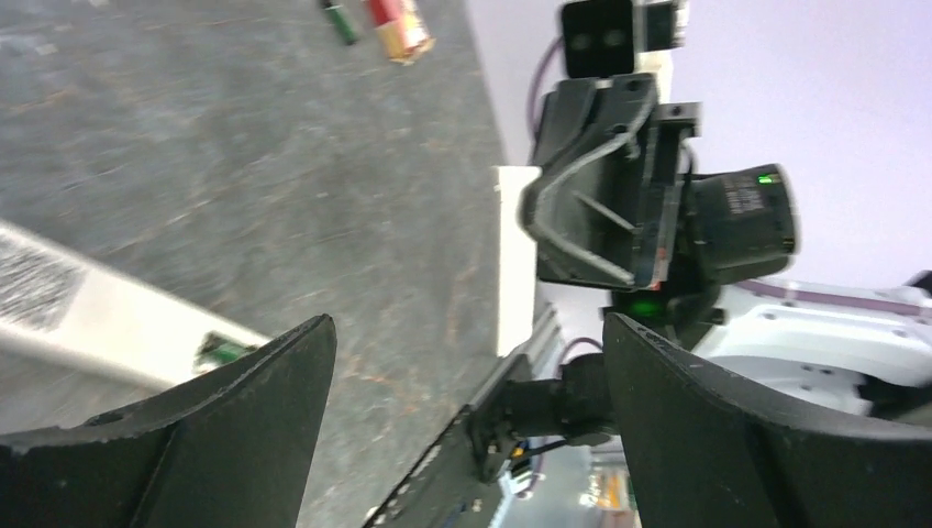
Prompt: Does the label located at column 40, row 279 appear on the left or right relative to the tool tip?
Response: Left

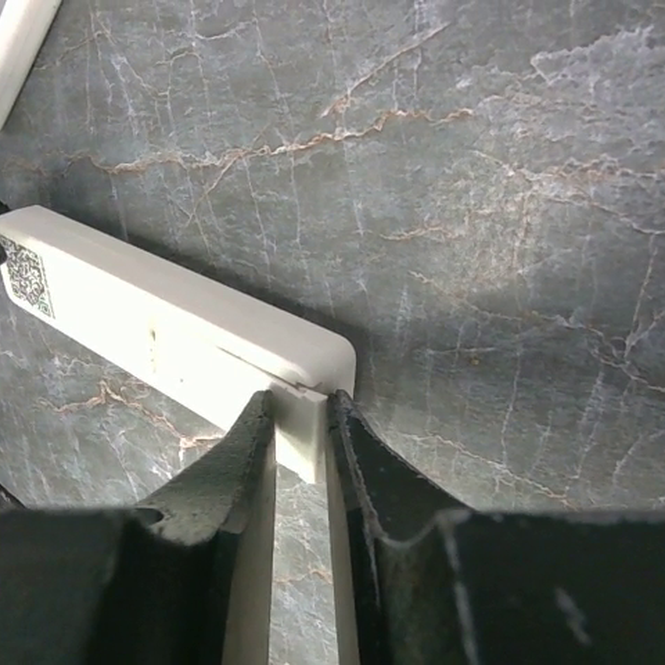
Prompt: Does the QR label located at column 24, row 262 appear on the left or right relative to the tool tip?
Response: Left

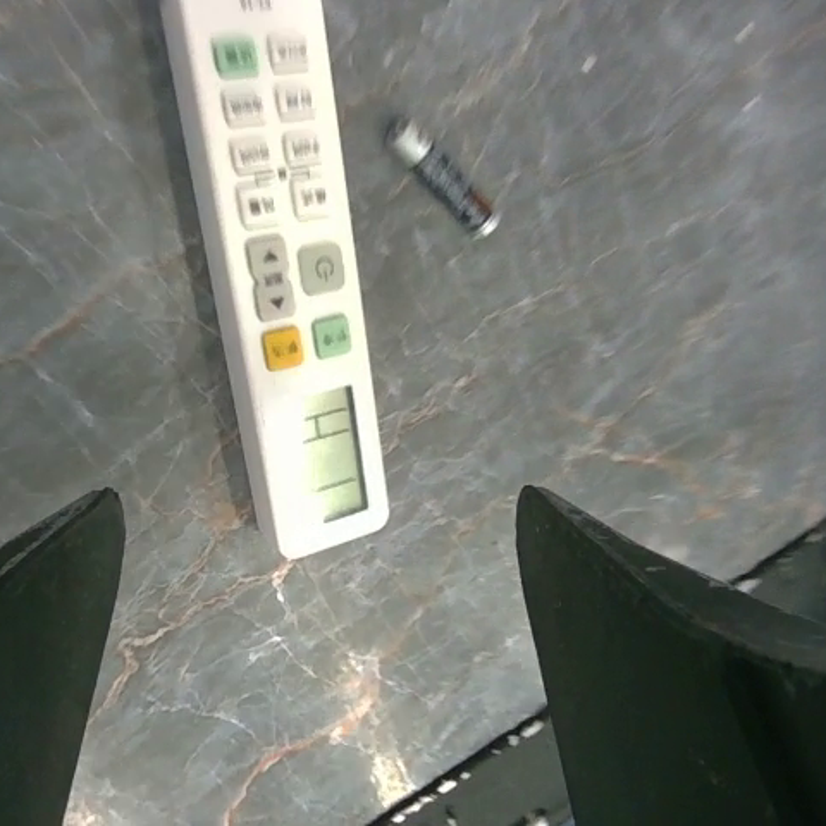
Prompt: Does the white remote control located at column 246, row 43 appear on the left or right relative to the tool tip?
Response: Left

